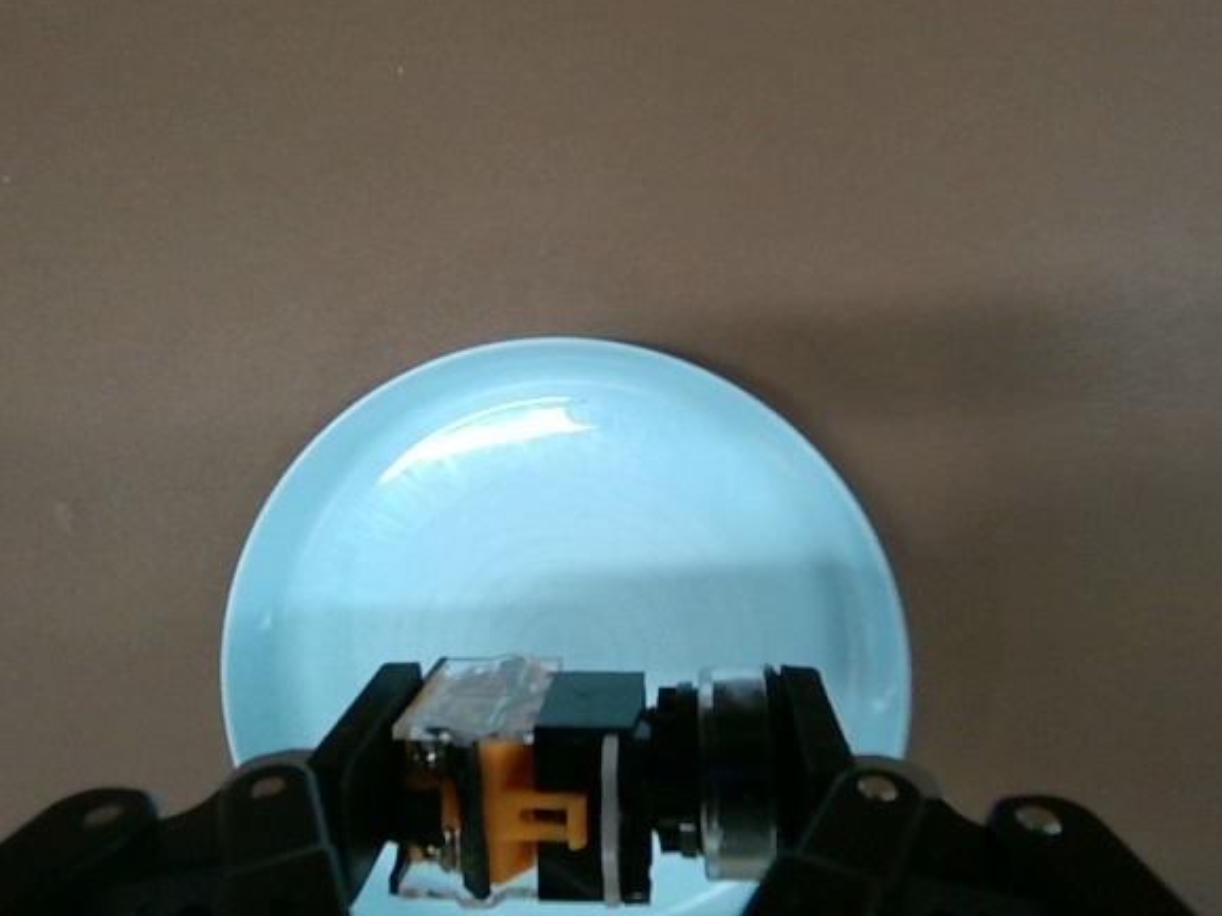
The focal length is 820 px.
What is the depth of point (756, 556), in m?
0.225
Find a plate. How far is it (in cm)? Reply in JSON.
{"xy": [587, 503], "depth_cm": 22.7}
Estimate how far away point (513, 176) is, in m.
0.232
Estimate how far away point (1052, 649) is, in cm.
23.0
